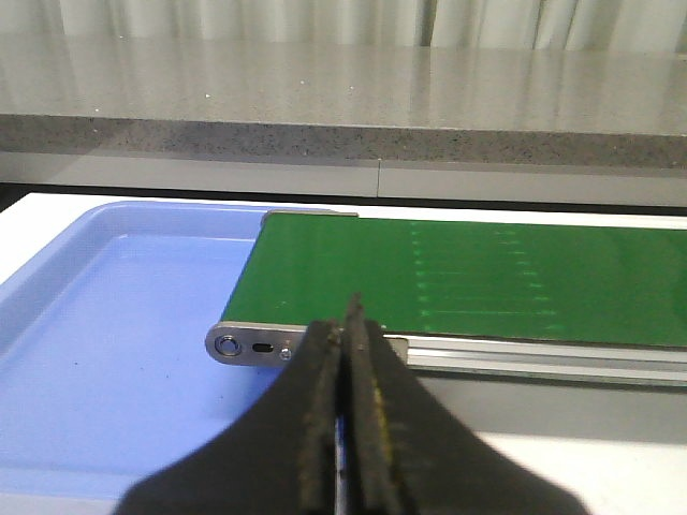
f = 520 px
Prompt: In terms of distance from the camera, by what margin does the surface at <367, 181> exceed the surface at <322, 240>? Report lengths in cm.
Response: 21.7 cm

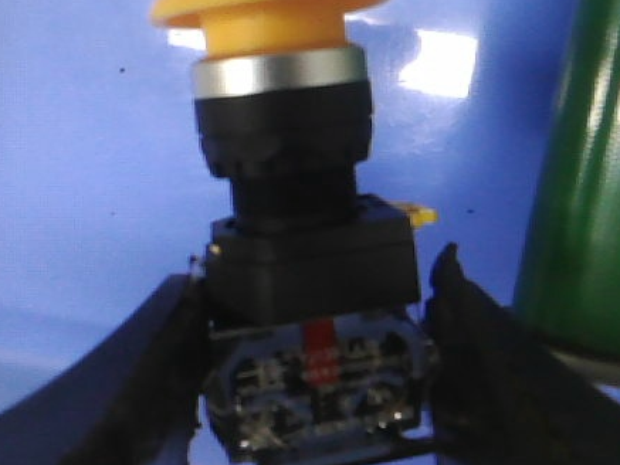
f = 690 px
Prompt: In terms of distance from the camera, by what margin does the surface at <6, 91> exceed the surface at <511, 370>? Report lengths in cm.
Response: 12.2 cm

